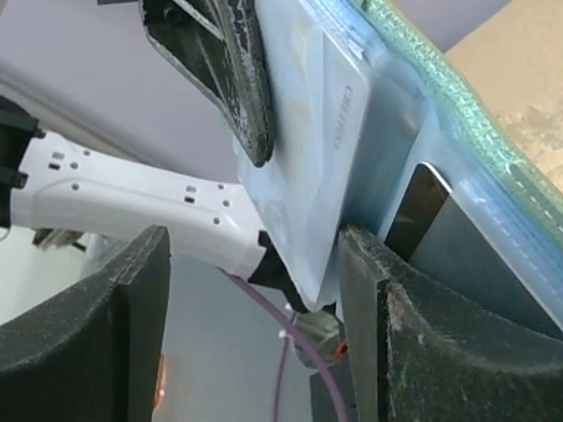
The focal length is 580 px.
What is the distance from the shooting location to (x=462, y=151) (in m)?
0.093

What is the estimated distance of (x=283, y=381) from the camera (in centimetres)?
60.6

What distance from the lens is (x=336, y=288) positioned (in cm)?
15.9

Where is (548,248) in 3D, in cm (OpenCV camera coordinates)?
(3.7, 0.5, 8.1)

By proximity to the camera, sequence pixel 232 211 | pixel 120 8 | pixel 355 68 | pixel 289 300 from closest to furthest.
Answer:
pixel 355 68
pixel 232 211
pixel 289 300
pixel 120 8

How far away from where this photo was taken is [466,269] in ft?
0.339

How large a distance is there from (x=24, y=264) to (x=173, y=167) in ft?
7.233

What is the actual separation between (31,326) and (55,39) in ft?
2.205

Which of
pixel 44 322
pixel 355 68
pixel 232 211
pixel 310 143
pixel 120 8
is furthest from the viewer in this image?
pixel 120 8

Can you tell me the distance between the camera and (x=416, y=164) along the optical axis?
10.9 cm

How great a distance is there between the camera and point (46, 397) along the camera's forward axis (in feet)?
0.205

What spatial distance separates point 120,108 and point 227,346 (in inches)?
13.21

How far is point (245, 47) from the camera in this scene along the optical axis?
5.78 inches

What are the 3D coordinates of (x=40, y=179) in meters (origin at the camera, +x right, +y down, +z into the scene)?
(-0.177, -0.023, 0.415)

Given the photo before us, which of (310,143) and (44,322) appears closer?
(44,322)

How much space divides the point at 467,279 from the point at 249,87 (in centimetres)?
7.4

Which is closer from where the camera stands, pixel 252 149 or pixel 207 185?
pixel 252 149

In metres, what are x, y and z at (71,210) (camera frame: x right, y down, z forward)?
(-0.157, -0.001, 0.428)

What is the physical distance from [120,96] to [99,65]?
0.052m

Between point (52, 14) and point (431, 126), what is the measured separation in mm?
652

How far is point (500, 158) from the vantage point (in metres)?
0.087

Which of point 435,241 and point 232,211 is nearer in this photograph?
point 435,241

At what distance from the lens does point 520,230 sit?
85 millimetres
